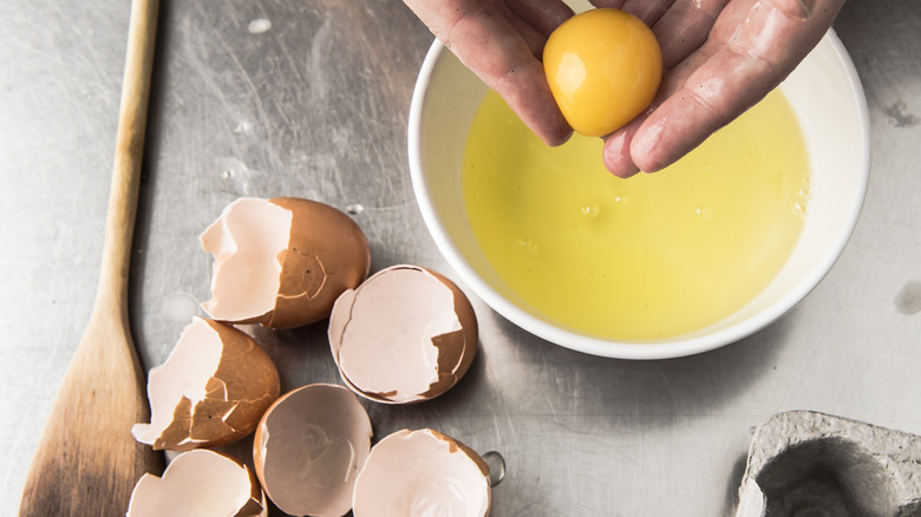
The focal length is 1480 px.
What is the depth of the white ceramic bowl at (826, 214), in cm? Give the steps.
Edges: (410, 182), (868, 182)
Actual span ≈ 15.5 cm
Span in the image = 868 − 410 = 458 px
Distance from the camera = focal length × actual span ÷ span in the image = 1480 × 15.5 ÷ 458 = 50.1 cm
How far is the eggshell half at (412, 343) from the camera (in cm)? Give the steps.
Edges: (328, 337), (478, 337)
Actual span ≈ 5.2 cm
Span in the image = 478 − 328 = 150 px
Distance from the camera = focal length × actual span ÷ span in the image = 1480 × 5.2 ÷ 150 = 51.3 cm
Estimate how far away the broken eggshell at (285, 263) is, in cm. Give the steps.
Edges: (201, 245), (369, 246)
Actual span ≈ 5.8 cm
Span in the image = √((369 − 201)² + (246 − 245)²) = 168 px
Distance from the camera = focal length × actual span ÷ span in the image = 1480 × 5.8 ÷ 168 = 51.1 cm
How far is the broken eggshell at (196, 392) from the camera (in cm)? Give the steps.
Edges: (241, 331), (154, 450)
Actual span ≈ 5.0 cm
Span in the image = √((241 − 154)² + (450 − 331)²) = 147 px
Distance from the camera = focal length × actual span ÷ span in the image = 1480 × 5.0 ÷ 147 = 50.3 cm
